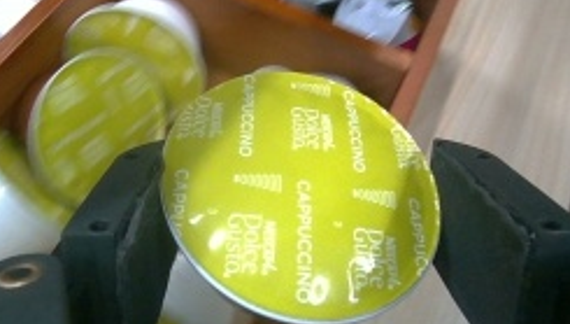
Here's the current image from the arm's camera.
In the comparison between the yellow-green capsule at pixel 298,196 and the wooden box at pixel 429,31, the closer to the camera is the yellow-green capsule.
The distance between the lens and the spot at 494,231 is 2.9 inches.
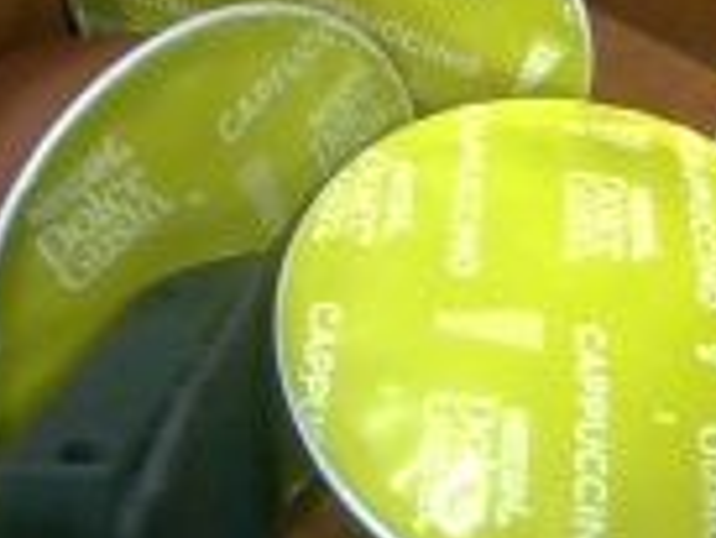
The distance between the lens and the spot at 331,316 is 3.4 inches.
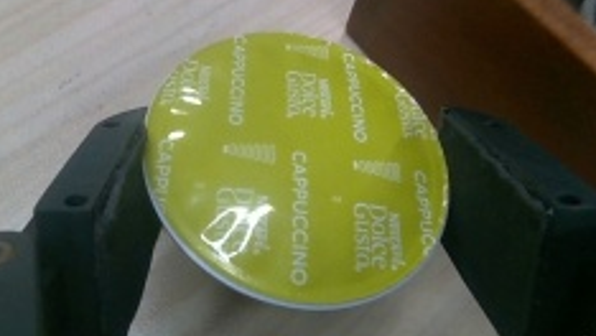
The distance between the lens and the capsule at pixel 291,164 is 3.2 inches.
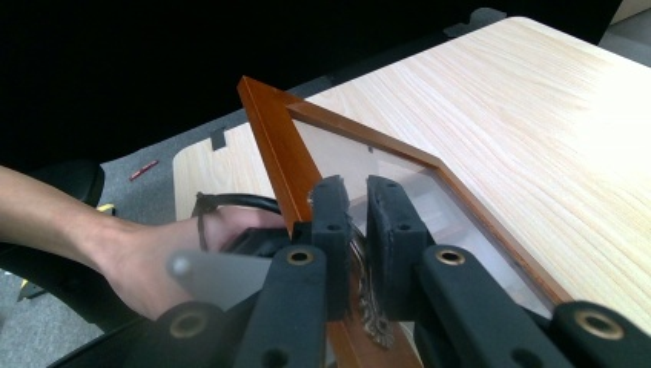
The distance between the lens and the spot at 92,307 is 18.4 inches.
